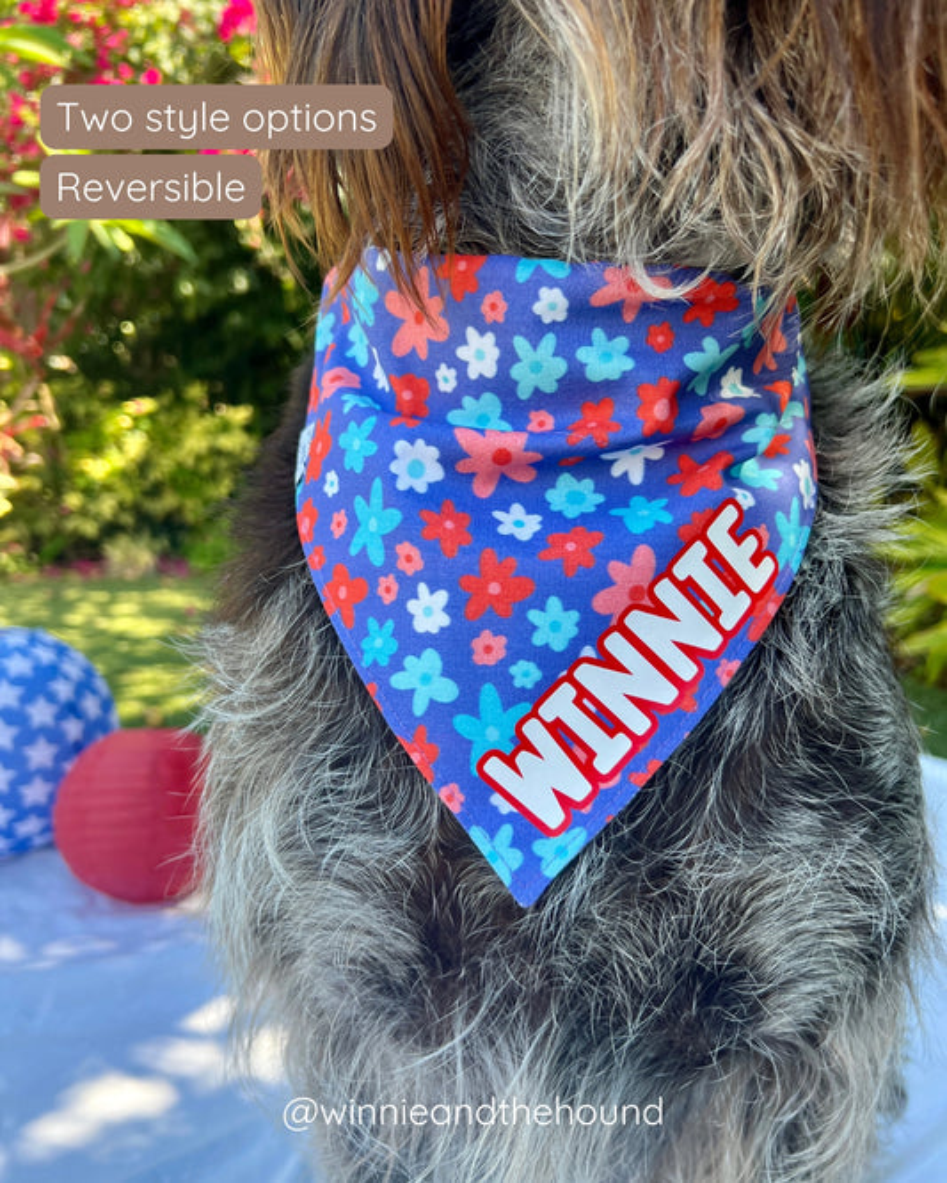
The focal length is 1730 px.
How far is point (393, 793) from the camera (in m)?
0.79
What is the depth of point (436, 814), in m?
0.78
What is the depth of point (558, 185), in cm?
74.8
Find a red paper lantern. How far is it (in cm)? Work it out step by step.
Position in the image: (132, 814)
Edge pixels: (116, 897), (148, 729)
Size in pixels = sqrt((148 - 116)**2 + (897 - 729)**2) = 171 px
Actual size ~ 12.8 cm
Depth = focal length * actual size / size in pixels = 1730 * 12.8 / 171 = 129.5 cm
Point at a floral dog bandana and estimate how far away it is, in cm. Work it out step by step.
Position in the image: (553, 523)
Edge pixels: (521, 901), (574, 267)
Size in pixels = sqrt((574 - 521)**2 + (901 - 267)**2) = 636 px
Actual size ~ 28.2 cm
Depth = focal length * actual size / size in pixels = 1730 * 28.2 / 636 = 76.7 cm
